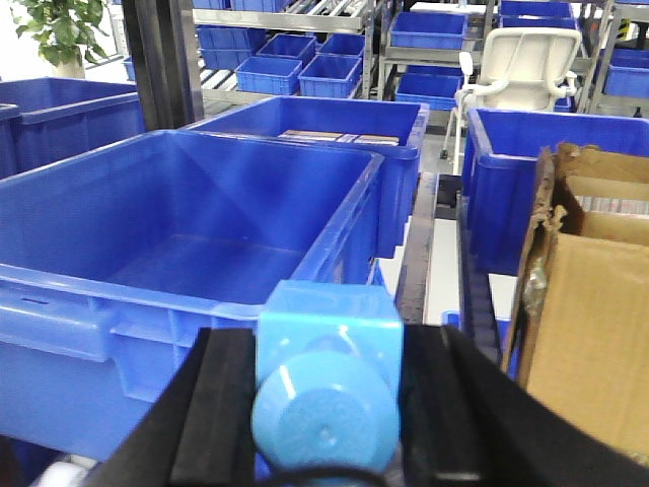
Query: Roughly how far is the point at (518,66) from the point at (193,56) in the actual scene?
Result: Close to 1830 millimetres.
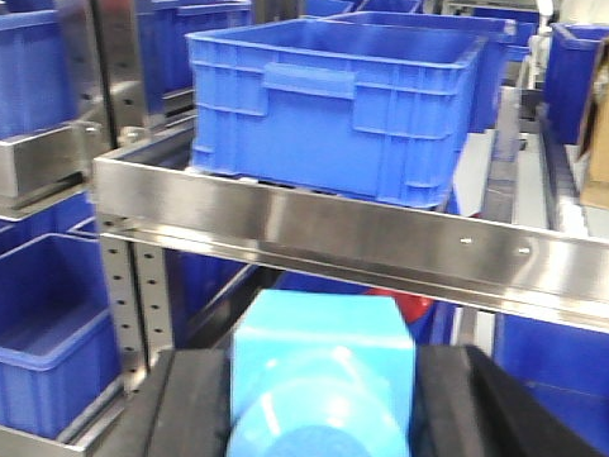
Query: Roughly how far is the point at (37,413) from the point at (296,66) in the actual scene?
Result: Close to 880 millimetres.
